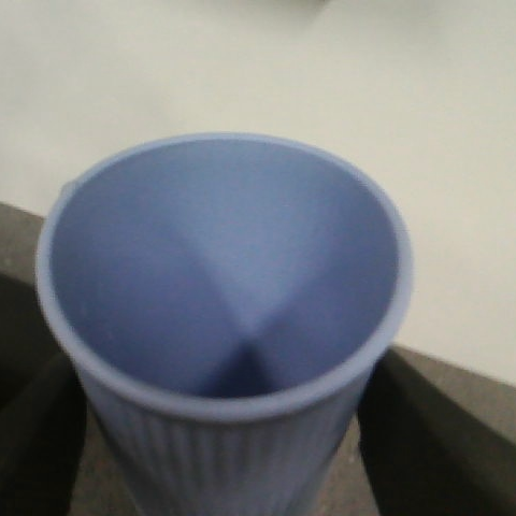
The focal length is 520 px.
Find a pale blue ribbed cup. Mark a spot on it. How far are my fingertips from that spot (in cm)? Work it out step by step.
Where the fingertips would meet: at (228, 389), depth ~ 11.7 cm
Pale blue ribbed cup: at (221, 280), depth ~ 15.9 cm
Forward = object depth - fingertip depth = 15.9 - 11.7 = 4.2 cm
Right of the fingertips ~ -0.2 cm
Down from the fingertips ~ -2.2 cm
Total distance = sqrt(forward**2 + right**2 + down**2) = sqrt(4.2**2 + (-0.2)**2 + (-2.2)**2) = 4.7 cm
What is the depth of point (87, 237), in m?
0.128
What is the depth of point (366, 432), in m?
0.108
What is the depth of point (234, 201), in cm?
14.5
